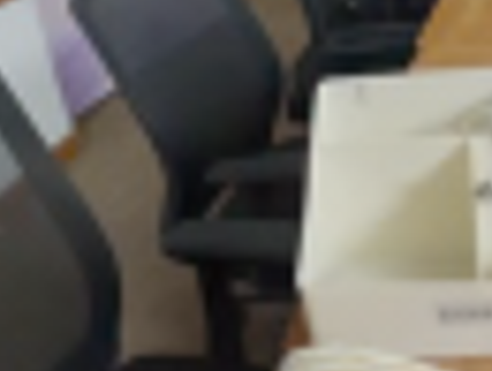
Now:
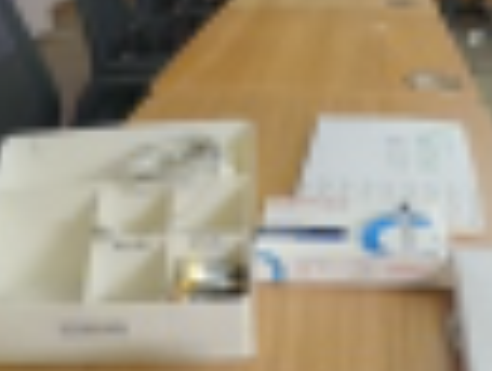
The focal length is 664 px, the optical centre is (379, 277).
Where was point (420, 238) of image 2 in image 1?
out of view
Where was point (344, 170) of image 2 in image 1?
out of view
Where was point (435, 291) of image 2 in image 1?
out of view
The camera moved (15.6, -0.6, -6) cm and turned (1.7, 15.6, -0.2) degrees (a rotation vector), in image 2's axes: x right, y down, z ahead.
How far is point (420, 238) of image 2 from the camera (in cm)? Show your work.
Same point in image 1: out of view, so can't triangulate
Estimated depth ≈ 54.9 cm
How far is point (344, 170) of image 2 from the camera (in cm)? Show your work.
Same point in image 1: out of view, so can't triangulate
Estimated depth ≈ 69.7 cm
